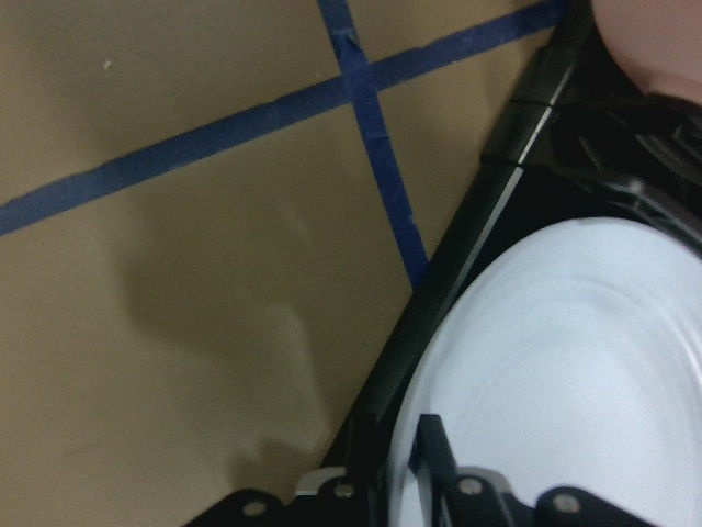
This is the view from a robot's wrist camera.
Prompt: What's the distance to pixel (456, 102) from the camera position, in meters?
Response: approximately 0.192 meters

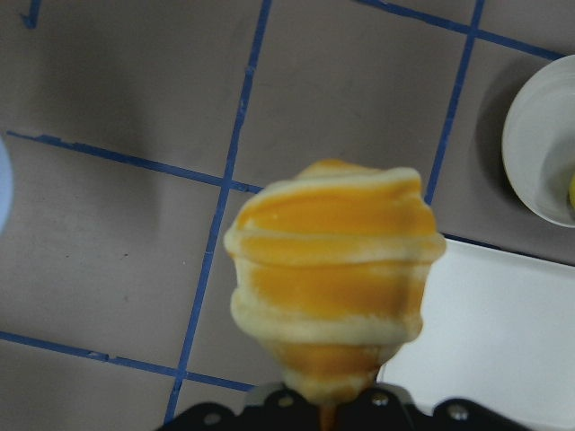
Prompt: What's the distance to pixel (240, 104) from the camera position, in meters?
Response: approximately 0.478 meters

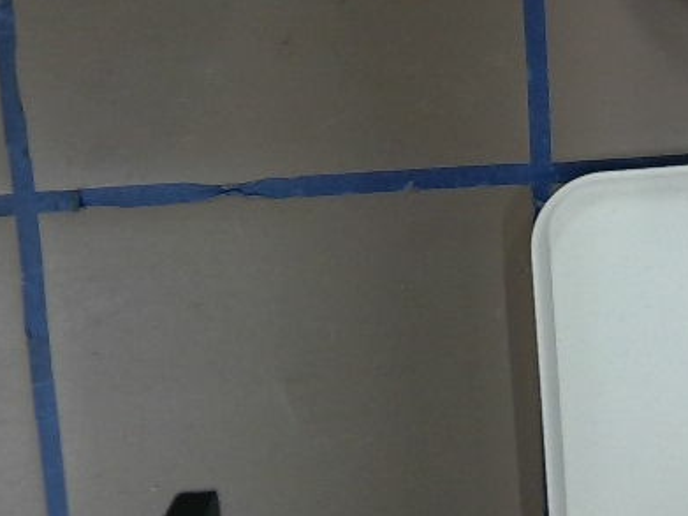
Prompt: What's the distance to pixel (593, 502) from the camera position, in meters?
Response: approximately 0.401 meters

